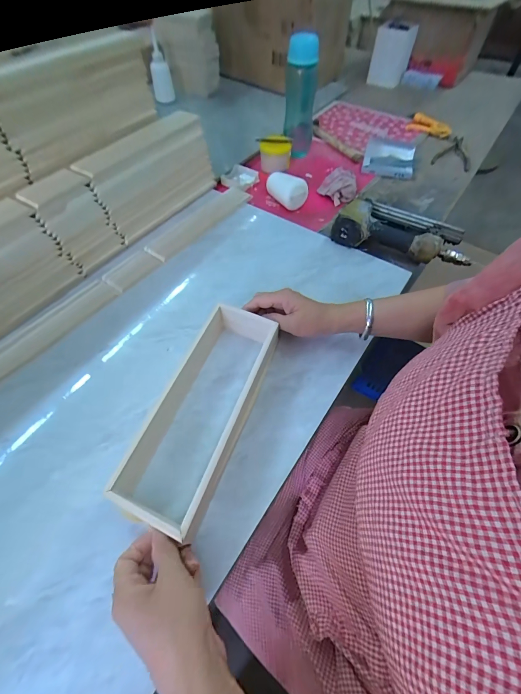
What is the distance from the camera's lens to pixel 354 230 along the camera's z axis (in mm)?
572

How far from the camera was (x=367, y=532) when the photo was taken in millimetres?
202

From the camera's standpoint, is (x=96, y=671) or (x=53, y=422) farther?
(x=53, y=422)

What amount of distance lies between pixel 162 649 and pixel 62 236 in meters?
0.55

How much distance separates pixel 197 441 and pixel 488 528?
323 mm

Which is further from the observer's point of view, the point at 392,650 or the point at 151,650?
the point at 151,650

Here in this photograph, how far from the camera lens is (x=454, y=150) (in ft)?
2.72

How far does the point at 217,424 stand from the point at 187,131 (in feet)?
1.84

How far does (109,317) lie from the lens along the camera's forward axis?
0.50 metres

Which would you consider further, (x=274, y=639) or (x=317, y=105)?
(x=317, y=105)

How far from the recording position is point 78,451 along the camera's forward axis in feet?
1.27

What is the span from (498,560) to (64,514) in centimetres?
40.9

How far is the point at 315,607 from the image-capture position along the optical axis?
1.100 feet

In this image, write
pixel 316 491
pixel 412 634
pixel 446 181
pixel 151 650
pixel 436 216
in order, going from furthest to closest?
pixel 446 181 > pixel 436 216 > pixel 316 491 > pixel 151 650 > pixel 412 634

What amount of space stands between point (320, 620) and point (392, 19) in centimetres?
161.5

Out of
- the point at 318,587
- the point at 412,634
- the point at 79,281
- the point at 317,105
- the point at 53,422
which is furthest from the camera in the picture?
the point at 317,105

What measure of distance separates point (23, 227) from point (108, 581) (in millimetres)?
478

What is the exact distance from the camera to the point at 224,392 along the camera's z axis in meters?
0.43

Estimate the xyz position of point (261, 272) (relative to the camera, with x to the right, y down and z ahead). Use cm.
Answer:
(0.3, -14.0, 56.8)

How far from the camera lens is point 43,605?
12.05 inches

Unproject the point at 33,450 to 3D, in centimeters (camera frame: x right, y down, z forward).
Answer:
(-29.0, 13.2, 38.5)

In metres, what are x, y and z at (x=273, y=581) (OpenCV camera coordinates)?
(0.017, 0.303, 0.388)

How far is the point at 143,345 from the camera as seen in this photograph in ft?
1.56
